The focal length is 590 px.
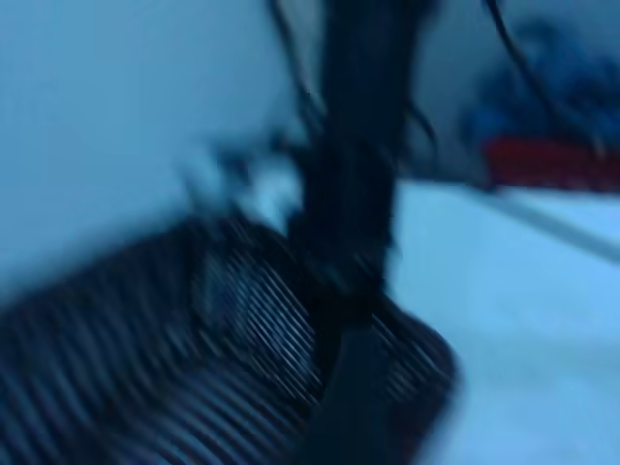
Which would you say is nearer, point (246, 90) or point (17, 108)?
point (17, 108)

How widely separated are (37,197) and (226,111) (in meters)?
0.45

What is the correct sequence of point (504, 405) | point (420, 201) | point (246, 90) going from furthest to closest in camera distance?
1. point (246, 90)
2. point (420, 201)
3. point (504, 405)

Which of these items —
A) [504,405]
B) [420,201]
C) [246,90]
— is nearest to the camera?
[504,405]

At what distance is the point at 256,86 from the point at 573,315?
2.387 ft

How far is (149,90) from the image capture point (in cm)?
85.9

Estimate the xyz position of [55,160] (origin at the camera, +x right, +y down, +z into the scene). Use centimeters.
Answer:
(-30.3, -9.2, 69.8)

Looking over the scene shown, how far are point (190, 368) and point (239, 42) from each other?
25.60 inches

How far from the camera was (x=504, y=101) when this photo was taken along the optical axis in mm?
1355

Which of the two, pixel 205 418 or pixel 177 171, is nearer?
pixel 205 418

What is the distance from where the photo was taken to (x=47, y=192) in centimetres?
68.9

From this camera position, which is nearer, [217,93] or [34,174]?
[34,174]

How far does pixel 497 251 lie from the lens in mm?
733

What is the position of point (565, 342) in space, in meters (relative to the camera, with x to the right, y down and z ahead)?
(0.258, 0.108, 0.622)

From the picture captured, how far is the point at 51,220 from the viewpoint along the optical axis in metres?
0.70

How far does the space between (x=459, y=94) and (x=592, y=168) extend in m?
0.34

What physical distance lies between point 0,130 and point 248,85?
55.4 centimetres

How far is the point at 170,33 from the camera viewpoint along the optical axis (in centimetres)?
90.4

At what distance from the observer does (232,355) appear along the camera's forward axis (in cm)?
66.9

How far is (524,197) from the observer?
2.610ft

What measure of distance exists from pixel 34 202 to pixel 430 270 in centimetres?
46.7

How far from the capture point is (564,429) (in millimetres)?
554

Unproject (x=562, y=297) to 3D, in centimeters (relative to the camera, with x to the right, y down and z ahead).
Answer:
(27.3, 6.6, 66.3)
